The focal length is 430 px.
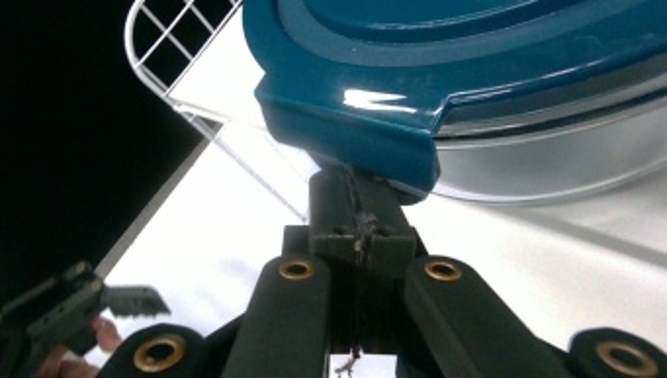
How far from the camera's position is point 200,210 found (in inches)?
19.88

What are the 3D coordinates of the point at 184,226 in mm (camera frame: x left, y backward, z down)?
(180, -503, 45)

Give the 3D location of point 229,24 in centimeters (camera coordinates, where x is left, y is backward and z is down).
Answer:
(7.1, -28.3, -11.2)

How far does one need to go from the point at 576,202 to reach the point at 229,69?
25.3 centimetres

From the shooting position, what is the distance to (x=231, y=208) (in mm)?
483

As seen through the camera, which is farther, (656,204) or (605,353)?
(656,204)

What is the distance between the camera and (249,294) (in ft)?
1.346

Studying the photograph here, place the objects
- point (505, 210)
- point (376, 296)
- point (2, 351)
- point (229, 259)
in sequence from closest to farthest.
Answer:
point (376, 296) < point (2, 351) < point (505, 210) < point (229, 259)

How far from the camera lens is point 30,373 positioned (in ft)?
0.785

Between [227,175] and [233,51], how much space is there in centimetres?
27.2

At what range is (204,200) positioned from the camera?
0.511 metres

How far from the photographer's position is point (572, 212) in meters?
0.308

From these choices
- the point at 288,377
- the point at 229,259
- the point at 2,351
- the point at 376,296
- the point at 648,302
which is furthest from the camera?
the point at 229,259

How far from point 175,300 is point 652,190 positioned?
16.84 inches

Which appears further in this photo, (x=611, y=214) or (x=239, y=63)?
(x=611, y=214)

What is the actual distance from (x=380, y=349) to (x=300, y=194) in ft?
1.198

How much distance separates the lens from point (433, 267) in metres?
0.074

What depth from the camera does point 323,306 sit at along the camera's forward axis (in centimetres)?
6.3

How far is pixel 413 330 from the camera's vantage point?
0.073 meters

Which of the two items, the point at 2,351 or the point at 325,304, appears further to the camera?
the point at 2,351

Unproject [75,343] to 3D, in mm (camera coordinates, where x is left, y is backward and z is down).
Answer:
(162, -255, 97)

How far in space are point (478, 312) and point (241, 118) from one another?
0.592ft

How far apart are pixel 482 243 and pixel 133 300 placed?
246mm
